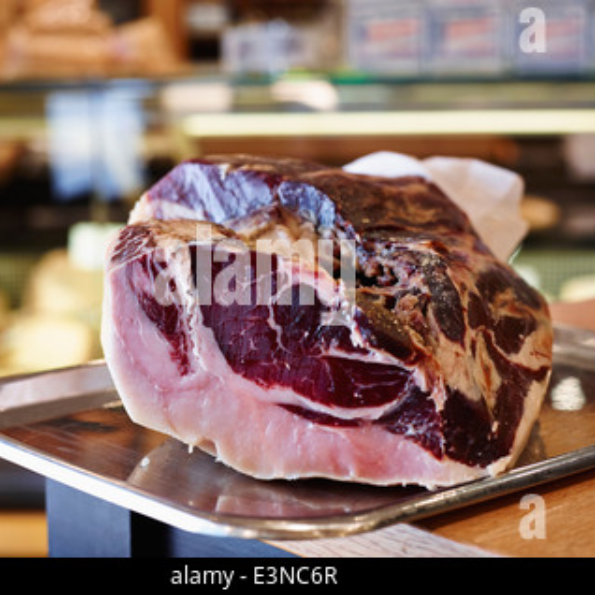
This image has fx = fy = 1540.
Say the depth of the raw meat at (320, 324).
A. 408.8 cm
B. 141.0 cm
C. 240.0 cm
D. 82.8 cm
D
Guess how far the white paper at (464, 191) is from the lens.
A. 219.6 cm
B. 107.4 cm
B
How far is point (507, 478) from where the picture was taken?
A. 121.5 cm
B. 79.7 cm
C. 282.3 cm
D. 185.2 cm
B
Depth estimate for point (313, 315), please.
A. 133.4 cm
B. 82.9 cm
B
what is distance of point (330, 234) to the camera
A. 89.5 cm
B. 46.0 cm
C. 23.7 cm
A
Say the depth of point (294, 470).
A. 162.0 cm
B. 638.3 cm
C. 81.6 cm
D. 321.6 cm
C
